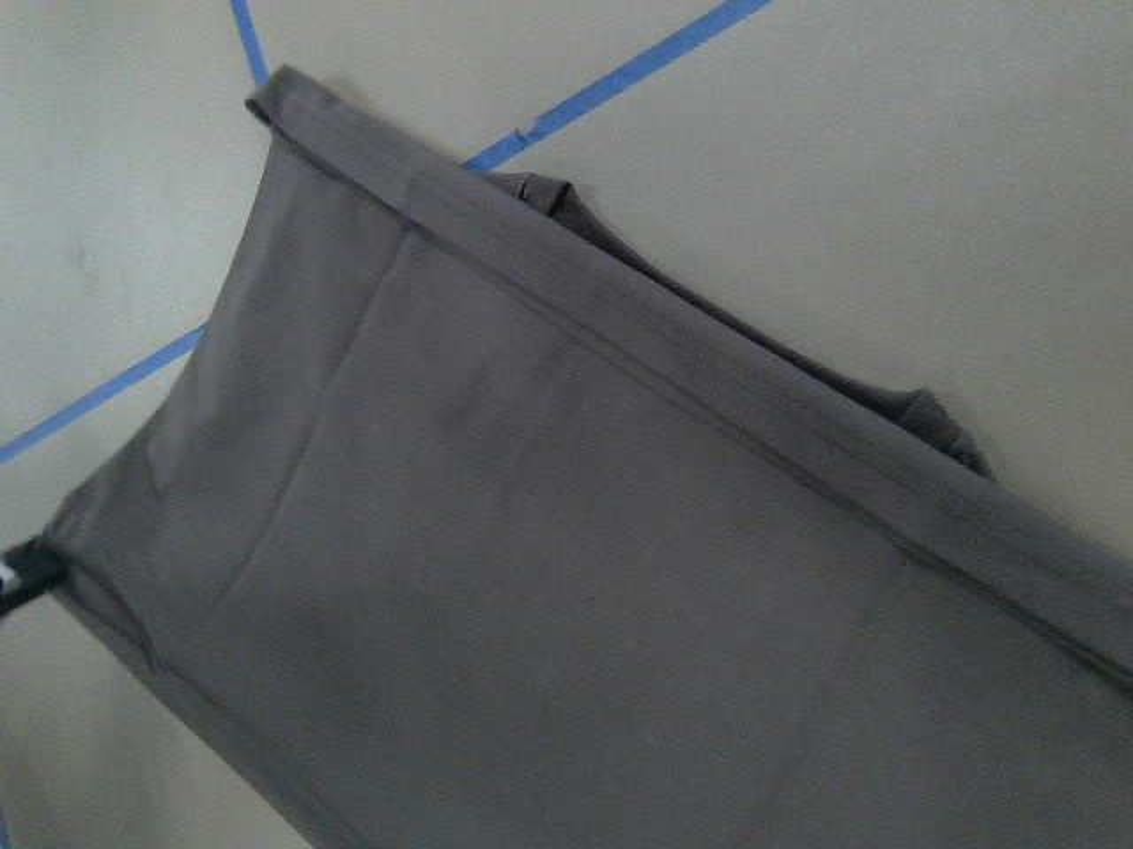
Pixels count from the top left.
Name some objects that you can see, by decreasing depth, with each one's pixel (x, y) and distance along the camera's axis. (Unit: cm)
1. blue tape: [184, 344]; 46.0 cm
2. blue tape: [255, 61]; 43.5 cm

